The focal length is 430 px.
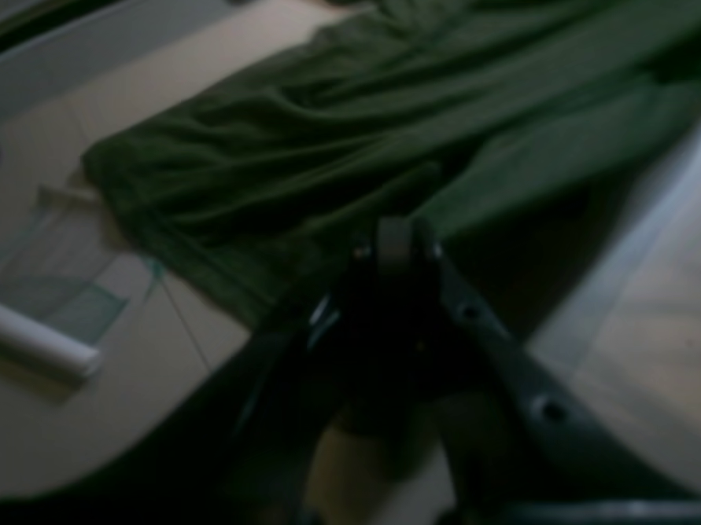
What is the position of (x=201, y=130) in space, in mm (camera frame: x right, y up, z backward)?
(-110, 98, -332)

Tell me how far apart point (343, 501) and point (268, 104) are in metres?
0.275

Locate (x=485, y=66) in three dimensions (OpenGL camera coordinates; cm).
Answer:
(10.5, 15.2, -32.3)

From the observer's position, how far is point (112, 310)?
0.270 metres

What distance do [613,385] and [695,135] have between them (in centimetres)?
18.1

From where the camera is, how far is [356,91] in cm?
32.9

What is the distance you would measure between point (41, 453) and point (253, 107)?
25.5cm

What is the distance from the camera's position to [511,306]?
23.2 centimetres

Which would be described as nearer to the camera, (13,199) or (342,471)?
(342,471)

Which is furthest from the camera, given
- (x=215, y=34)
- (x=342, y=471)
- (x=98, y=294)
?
(x=215, y=34)

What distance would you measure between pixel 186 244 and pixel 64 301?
7.9 centimetres

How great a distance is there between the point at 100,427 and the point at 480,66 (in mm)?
345

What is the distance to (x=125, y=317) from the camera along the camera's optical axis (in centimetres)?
26.7

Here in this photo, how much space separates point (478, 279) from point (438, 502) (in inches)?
4.50

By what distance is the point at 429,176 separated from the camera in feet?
0.908

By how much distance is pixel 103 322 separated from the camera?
10.50 inches

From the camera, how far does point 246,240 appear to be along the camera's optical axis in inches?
11.00

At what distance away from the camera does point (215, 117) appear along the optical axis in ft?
1.106

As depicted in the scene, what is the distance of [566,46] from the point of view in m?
0.317

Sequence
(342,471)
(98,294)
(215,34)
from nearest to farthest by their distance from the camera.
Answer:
(342,471), (98,294), (215,34)

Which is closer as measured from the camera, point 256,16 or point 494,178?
point 494,178

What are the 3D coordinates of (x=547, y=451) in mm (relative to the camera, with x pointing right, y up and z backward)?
(25, -24, -52)
